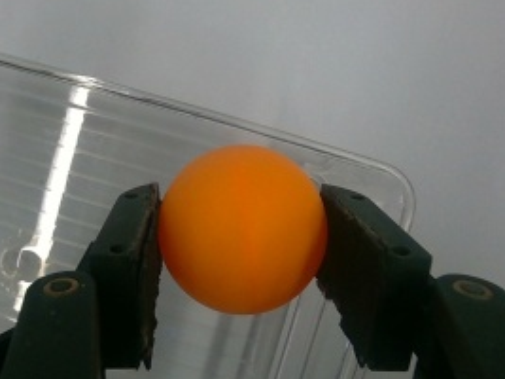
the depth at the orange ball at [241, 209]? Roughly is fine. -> 8 cm
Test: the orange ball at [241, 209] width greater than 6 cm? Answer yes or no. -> No
